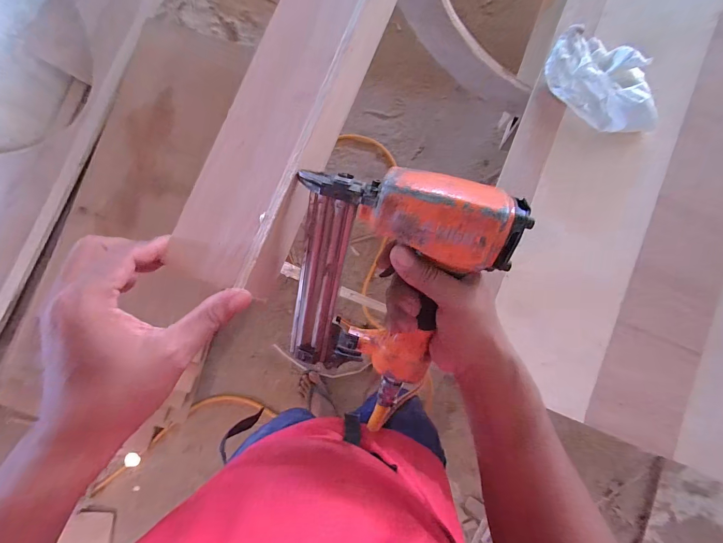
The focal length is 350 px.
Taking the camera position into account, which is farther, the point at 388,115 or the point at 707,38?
the point at 388,115

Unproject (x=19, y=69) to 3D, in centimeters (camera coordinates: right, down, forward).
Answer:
(-136.6, -80.8, 140.0)

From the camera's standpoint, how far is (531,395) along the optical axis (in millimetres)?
283

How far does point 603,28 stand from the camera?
1.968 ft

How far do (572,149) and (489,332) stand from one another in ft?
1.246

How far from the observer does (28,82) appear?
1431 mm

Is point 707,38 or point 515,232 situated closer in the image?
point 515,232

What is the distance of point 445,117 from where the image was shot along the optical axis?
56.56 inches

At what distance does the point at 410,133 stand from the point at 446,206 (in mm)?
1384

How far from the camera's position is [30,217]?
1.403 metres

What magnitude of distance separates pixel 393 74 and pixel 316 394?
1306 millimetres

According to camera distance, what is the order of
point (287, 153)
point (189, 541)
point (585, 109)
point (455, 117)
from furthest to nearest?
1. point (455, 117)
2. point (585, 109)
3. point (287, 153)
4. point (189, 541)

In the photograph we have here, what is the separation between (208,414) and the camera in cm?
127.8

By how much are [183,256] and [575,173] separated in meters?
0.510

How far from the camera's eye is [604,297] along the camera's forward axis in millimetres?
473

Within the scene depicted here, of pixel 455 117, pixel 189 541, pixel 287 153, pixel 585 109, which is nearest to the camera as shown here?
pixel 189 541

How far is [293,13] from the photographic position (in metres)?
0.286

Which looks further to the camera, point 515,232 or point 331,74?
point 331,74

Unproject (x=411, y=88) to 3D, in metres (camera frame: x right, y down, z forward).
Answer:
(0.206, -0.754, 1.446)

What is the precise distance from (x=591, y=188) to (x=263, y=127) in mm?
444

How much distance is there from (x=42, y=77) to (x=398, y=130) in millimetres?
1498

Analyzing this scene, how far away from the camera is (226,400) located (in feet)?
4.263

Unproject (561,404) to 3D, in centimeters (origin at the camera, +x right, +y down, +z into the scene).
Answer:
(26.6, 17.7, 46.4)
